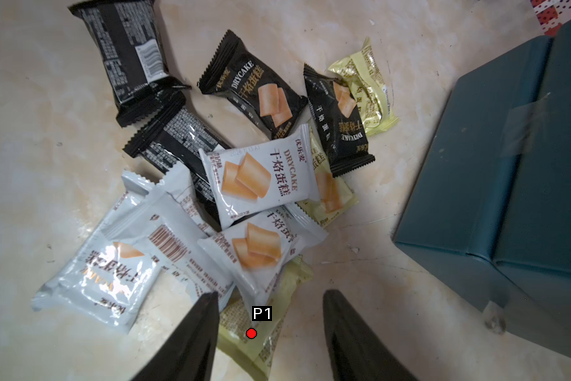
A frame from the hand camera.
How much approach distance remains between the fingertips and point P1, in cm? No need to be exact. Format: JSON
{"result_cm": 2}
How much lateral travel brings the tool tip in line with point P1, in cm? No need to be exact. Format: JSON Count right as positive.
{"right_cm": -1}
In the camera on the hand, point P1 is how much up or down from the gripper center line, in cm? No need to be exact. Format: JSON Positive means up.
{"up_cm": -5}
